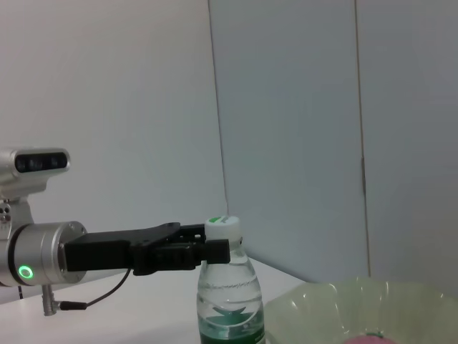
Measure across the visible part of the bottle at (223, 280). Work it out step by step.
Actual span: about 5.4 cm
Opposite edges: (198, 282), (258, 279)
Span in the image = sqrt((258 - 198)^2 + (282 - 279)^2) = 60 px
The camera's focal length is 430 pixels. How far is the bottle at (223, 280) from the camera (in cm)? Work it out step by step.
Depth = focal length * actual span / span in the image = 430 * 5.4 / 60 = 38.7 cm
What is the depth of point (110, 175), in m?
0.788
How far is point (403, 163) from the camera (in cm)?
50.0
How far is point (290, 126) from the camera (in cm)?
67.8
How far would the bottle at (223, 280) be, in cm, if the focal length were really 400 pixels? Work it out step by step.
Depth = focal length * actual span / span in the image = 400 * 5.4 / 60 = 36.0 cm
